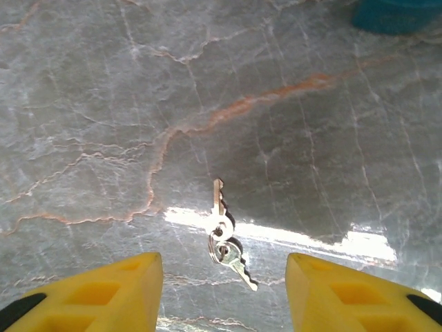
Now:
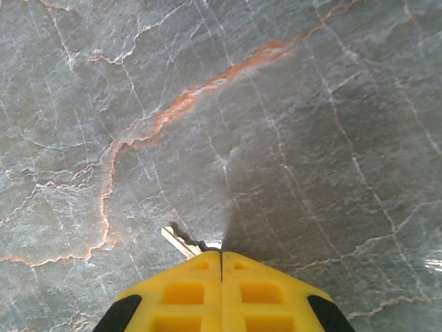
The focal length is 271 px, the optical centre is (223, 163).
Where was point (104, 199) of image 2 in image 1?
[152, 174]
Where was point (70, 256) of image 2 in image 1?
[110, 218]
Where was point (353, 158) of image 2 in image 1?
[363, 168]
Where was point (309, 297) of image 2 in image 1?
on the gripper
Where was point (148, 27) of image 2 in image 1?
[217, 39]
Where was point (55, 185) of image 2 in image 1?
[103, 156]
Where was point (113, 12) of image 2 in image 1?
[185, 18]
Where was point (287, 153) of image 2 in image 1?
[316, 157]
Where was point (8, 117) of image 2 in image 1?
[58, 88]
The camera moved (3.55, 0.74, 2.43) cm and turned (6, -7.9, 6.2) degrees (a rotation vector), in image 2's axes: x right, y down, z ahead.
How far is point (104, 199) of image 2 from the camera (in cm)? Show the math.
Same point in image 1: (152, 174)
Lens distortion: small
Corrected for the turn = (152, 174) rotated by (-6, 7.9, -6.2) degrees = (193, 208)
Shift in x = 193 - 104 = 89 px
Pixels from centre = 193 - 223 = -30 px
Depth = (focal length * move right - pixels from centre * move ahead) / shift = (271 * 3.55 - (-30) * 2.43) / 89 = (962.05 - (-72.9)) / 89 = 1034.95 / 89 = 11.6 cm
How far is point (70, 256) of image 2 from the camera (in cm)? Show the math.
Same point in image 1: (110, 218)
Lens distortion: small
Corrected for the turn = (110, 218) rotated by (-6, 7.9, -6.2) degrees = (157, 255)
Shift in x = 157 - 70 = 87 px
Pixels from centre = 157 - 223 = -66 px
Depth = (focal length * move right - pixels from centre * move ahead) / shift = (271 * 3.55 - (-66) * 2.43) / 87 = (962.05 - (-160.38)) / 87 = 1122.43 / 87 = 12.9 cm
